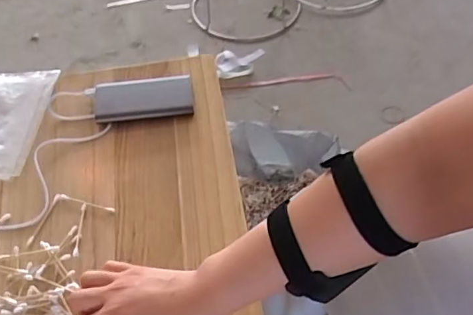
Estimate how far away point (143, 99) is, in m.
0.673
